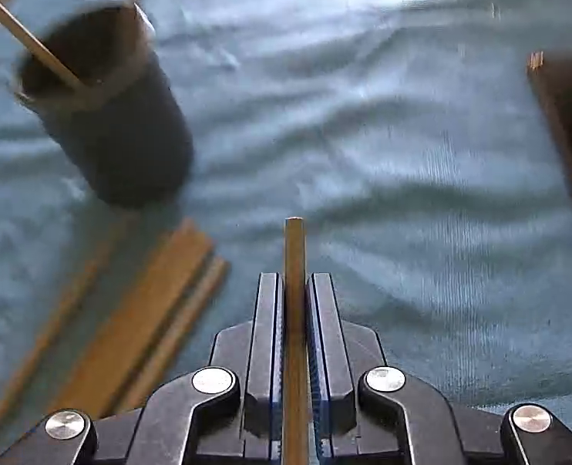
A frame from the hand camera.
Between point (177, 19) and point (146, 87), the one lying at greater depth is point (177, 19).
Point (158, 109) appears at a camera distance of 0.247 meters.
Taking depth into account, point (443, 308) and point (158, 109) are 0.181 meters apart.
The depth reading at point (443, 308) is 0.216 meters.
